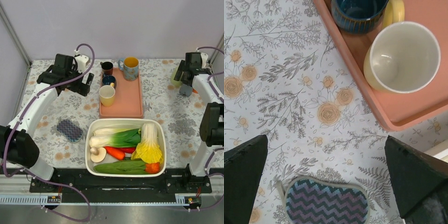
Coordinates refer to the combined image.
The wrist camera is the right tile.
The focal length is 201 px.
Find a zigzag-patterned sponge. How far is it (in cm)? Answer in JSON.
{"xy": [324, 203], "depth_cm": 34.5}
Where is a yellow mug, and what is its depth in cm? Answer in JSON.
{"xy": [404, 56], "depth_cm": 29.3}
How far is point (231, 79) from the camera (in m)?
0.363
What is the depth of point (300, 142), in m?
0.362
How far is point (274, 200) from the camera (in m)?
0.371
